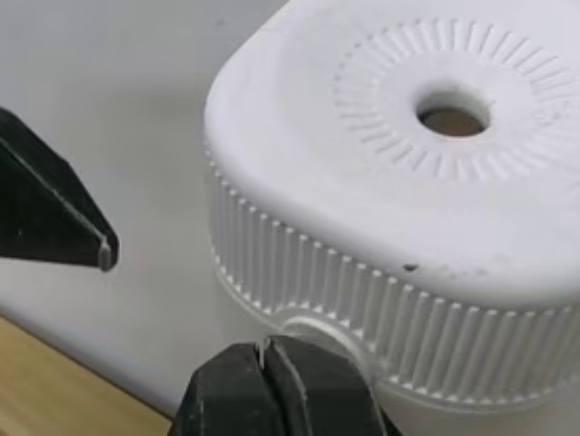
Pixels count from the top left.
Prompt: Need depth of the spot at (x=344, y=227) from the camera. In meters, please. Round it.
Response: 0.09 metres

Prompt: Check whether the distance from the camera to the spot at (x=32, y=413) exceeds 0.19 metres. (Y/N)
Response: Y

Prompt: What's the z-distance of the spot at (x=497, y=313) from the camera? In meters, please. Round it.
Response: 0.09 metres

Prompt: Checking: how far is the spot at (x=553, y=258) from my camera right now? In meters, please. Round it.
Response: 0.09 metres

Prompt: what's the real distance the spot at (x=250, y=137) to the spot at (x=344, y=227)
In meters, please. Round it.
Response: 0.02 metres

